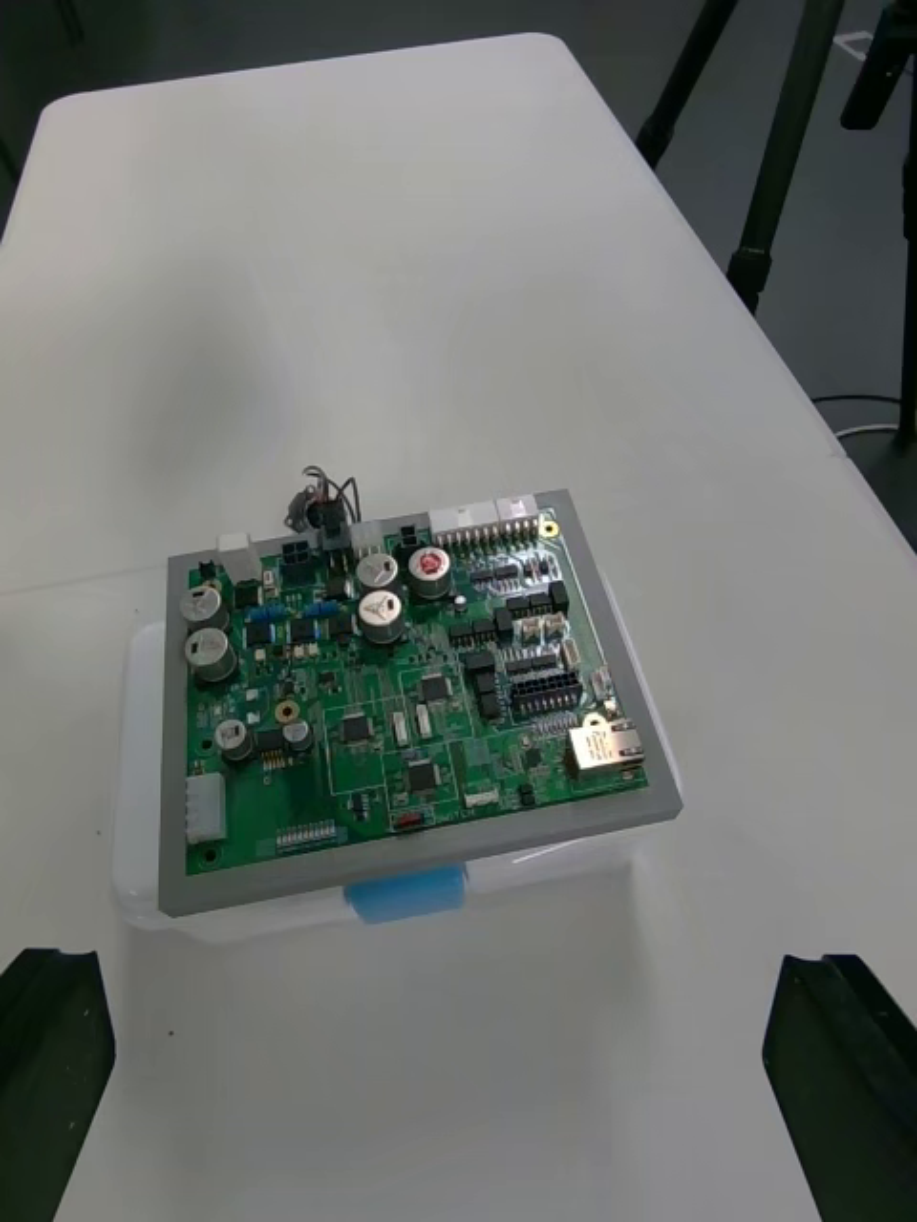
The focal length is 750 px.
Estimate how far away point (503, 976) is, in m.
0.374
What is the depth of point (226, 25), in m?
3.103
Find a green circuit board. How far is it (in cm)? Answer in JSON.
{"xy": [415, 732], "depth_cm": 29.3}
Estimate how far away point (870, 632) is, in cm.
47.0
